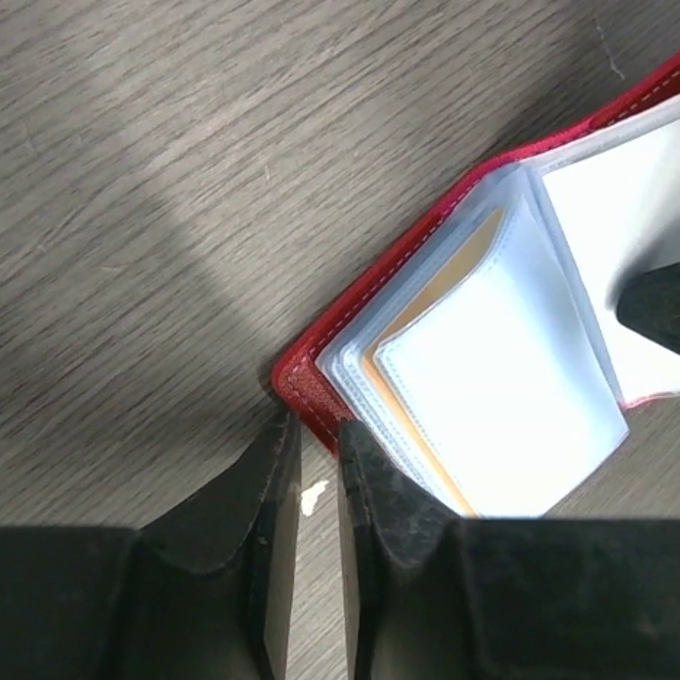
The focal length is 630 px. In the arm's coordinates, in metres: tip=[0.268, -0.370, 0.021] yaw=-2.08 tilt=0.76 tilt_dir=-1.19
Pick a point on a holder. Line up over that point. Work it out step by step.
Holder: pixel (350, 342)
Where the gripper would land: (307, 424)
Error right in the image ≈ 0.007 m
Error up in the image ≈ 0.021 m
Image right, in the arm's axes = (cos(yaw), sin(yaw)) = (cos(-2.08), sin(-2.08)) = (-0.487, -0.873)
Image up, in the arm's axes = (-sin(yaw), cos(yaw)) = (0.873, -0.487)
Move = error right · image right + error up · image up = 0.007 · (-0.487, -0.873) + 0.021 · (0.873, -0.487) = (0.015, -0.016) m
Goal = tip + move = (0.268, -0.370) + (0.015, -0.016) = (0.283, -0.386) m
Distance to move = √(0.015² + (-0.016)²) = 0.022 m
Lined up before moving (within 0.02 m)? 0.022 ≥ 0.02, so no
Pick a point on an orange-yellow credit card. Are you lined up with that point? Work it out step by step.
Orange-yellow credit card: pixel (455, 280)
Where the gripper would land: (307, 424)
Error right in the image ≈ 0.033 m
Error up in the image ≈ 0.033 m
Image right, in the arm's axes = (cos(yaw), sin(yaw)) = (cos(-2.08), sin(-2.08)) = (-0.487, -0.873)
Image up, in the arm's axes = (-sin(yaw), cos(yaw)) = (0.873, -0.487)
Move = error right · image right + error up · image up = 0.033 · (-0.487, -0.873) + 0.033 · (0.873, -0.487) = (0.013, -0.045) m
Goal = tip + move = (0.268, -0.370) + (0.013, -0.045) = (0.281, -0.415) m
Distance to move = √(0.013² + (-0.045)²) = 0.047 m
Lined up (within 0.02 m)? 0.047 ≥ 0.02, so no
